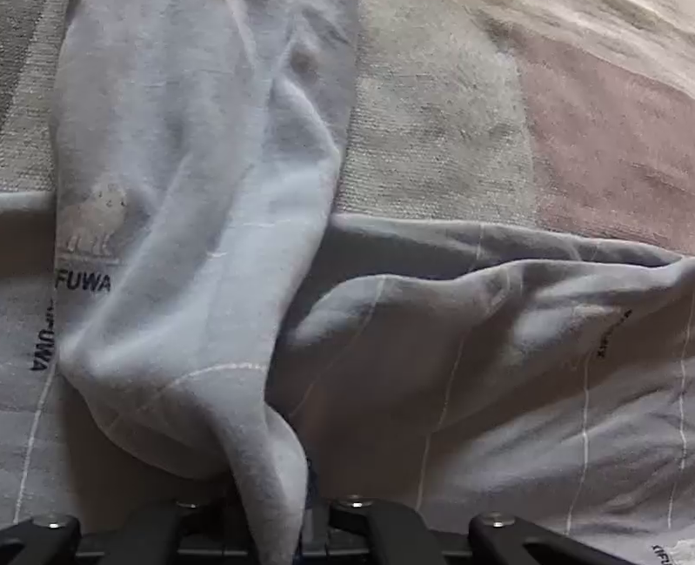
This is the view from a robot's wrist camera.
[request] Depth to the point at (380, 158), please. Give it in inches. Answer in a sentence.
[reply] The scene depth at the point at (380, 158) is 8.0 inches.
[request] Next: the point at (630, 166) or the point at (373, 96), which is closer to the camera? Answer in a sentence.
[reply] Comparing the point at (630, 166) and the point at (373, 96), the smaller distance from the camera belongs to the point at (373, 96).
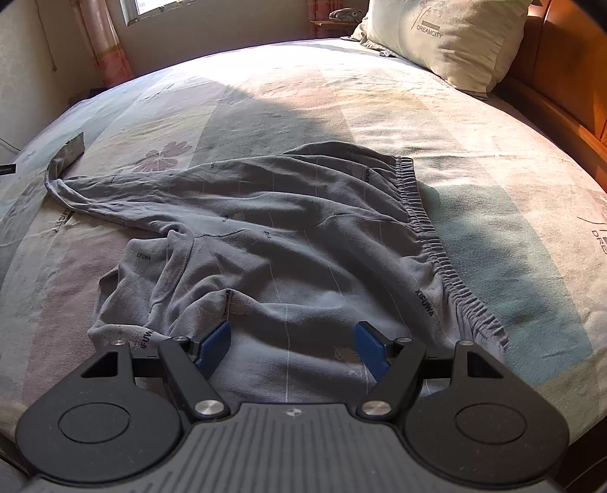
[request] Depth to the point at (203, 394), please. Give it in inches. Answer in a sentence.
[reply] The scene depth at the point at (203, 394) is 2.5 inches.
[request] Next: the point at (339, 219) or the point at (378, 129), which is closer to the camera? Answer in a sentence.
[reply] Comparing the point at (339, 219) and the point at (378, 129), the smaller distance from the camera belongs to the point at (339, 219).
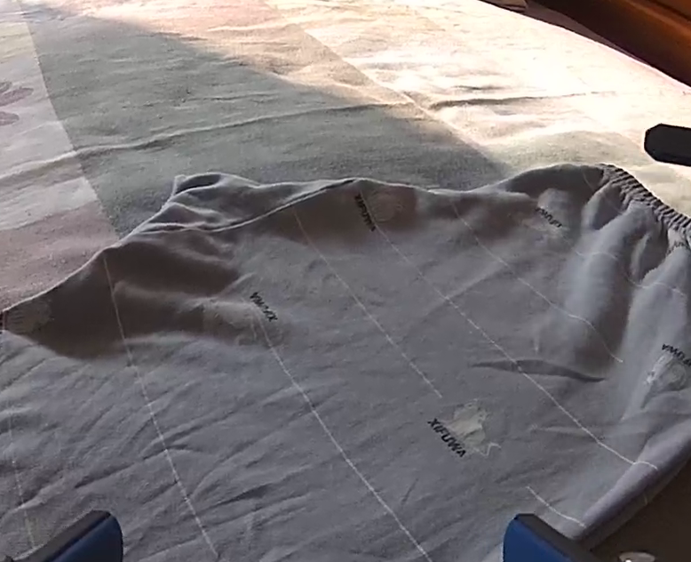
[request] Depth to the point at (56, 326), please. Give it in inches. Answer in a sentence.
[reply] The scene depth at the point at (56, 326) is 9.4 inches.
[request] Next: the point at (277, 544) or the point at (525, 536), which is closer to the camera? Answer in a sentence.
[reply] Comparing the point at (277, 544) and the point at (525, 536), the smaller distance from the camera belongs to the point at (525, 536).
